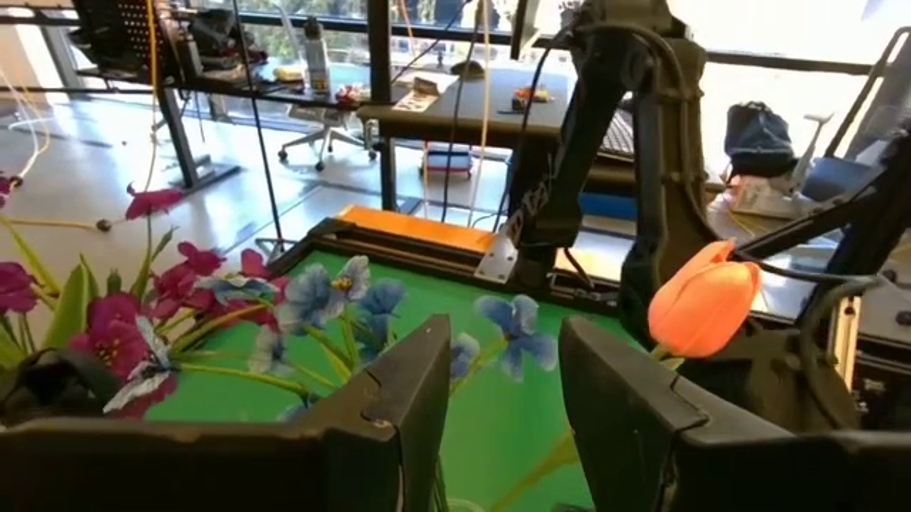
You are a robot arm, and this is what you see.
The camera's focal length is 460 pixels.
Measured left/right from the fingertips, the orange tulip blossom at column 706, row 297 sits 0.083 meters to the right.
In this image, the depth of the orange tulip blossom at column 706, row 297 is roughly 0.173 meters.
